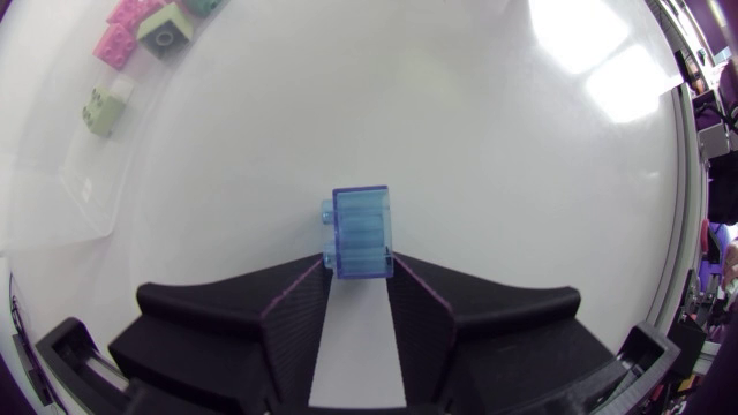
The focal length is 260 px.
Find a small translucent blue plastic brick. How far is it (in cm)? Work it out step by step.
Location: (358, 254)
Edges: (354, 188), (359, 278)
Size in the image = √((359 - 354)² + (278 - 188)²) = 90 px
Physical size ≈ 3.3 cm
Depth = focal length × physical size / size in the image = 260 × 3.3 / 90 = 9.5 cm
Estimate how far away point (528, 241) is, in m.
0.121
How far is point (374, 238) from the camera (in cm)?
9.3
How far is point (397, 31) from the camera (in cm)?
13.6
